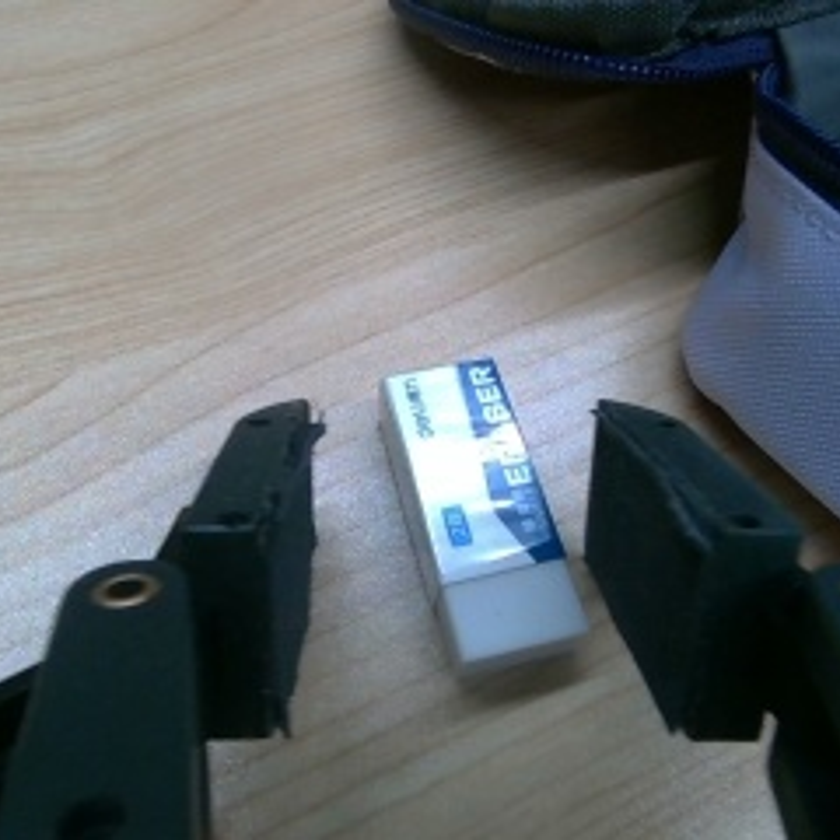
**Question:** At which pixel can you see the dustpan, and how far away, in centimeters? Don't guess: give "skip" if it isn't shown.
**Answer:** skip

